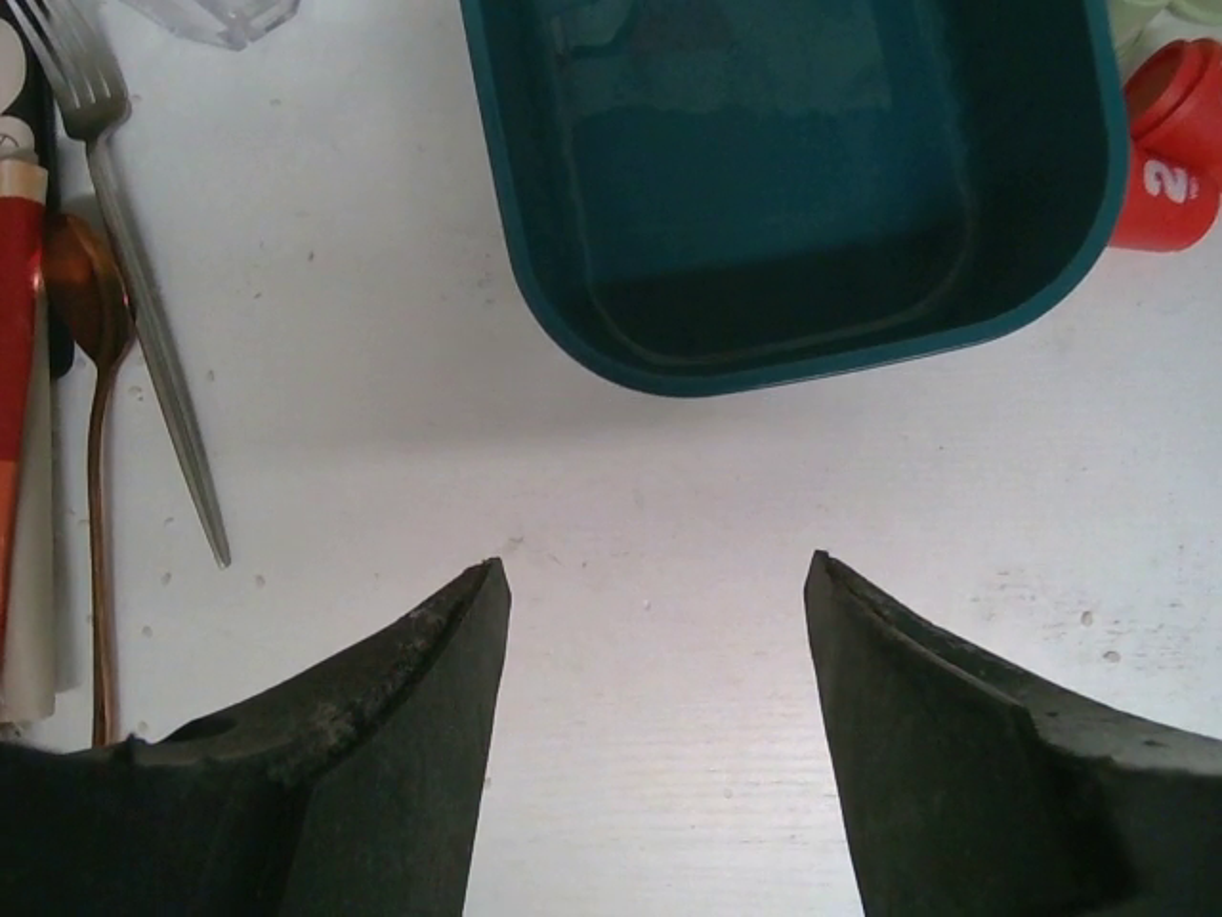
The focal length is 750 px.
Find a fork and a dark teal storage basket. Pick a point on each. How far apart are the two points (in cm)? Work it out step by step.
Fork: pixel (79, 62), depth ≈ 28.0 cm
Dark teal storage basket: pixel (757, 191), depth ≈ 26.1 cm
Gap in the image plane ≈ 25.8 cm
Depth gap = 28.0 - 26.1 = 1.9 cm
Total distance = √(gap in the image plane² + depth gap²) = √(25.8² + 1.9²) = 25.9 cm
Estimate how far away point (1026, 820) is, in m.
0.065
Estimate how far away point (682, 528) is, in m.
0.267
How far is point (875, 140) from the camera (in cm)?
25.7
